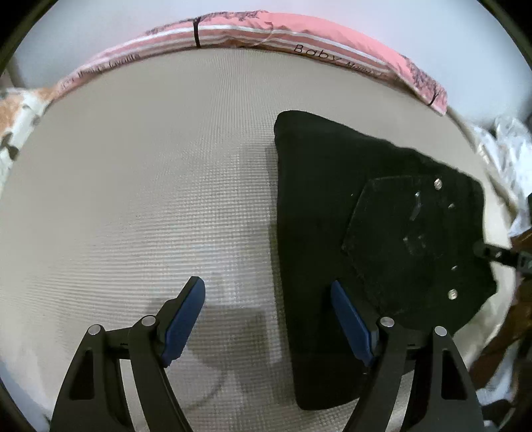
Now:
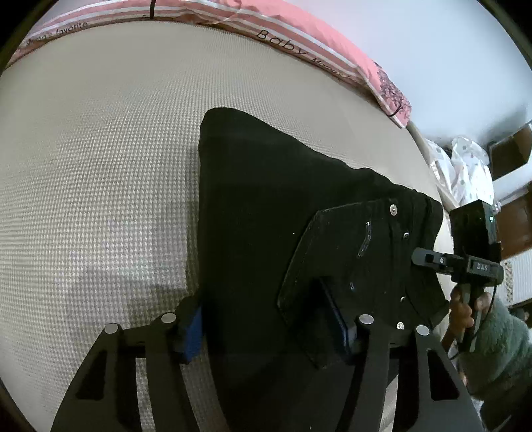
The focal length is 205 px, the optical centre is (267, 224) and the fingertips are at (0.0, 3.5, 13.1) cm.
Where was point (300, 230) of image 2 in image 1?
[357, 192]
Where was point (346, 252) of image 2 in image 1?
[400, 216]
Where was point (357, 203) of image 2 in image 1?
[404, 176]
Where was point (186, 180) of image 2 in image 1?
[268, 170]
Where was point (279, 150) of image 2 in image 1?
[333, 136]
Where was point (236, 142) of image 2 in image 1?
[303, 134]
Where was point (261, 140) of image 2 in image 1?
[320, 130]
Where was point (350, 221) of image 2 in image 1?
[399, 190]
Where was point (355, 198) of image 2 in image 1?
[402, 173]
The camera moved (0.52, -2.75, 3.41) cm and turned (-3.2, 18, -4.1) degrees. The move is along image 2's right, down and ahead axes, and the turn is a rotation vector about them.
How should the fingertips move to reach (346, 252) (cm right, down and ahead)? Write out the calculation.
Match in image 1: (400, 216)
Lens distortion: significant, but it mostly cancels in the depth
Without the rotation = (400, 216) rotated by (3.2, -18, 4.1) degrees = (323, 212)
Disparity in y = 212 - 252 = -40 px
Pixels from centre = 212 - 224 = -12 px
Depth = (focal length * move down - pixels from centre * move ahead) / disparity = (205 * (-2.75) - (-12) * 3.41) / (-40) = (-563.75 - (-40.92)) / (-40) = -522.83 / (-40) = 13.1 cm
Right of the camera ~ 5.4 cm
Down from the camera ~ 1.9 cm
Offset = (right, down, depth) - fingertips = (5.4, 1.9, 13.1) - (0.0, 3.5, 13.1) = (5.4, -1.6, 0.0) cm
If I closed now, would that point be between the fingertips? no
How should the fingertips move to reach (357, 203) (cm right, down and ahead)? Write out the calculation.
Match in image 1: (404, 176)
Lens distortion: too large to triangulate
Depth ~ 13.5 cm
Right of the camera ~ 6.4 cm
Down from the camera ~ -1.5 cm
Offset = (right, down, depth) - fingertips = (6.4, -1.5, 13.5) - (0.0, 3.5, 13.1) = (6.4, -5.0, 0.4) cm
If I closed now, would that point be between the fingertips? no
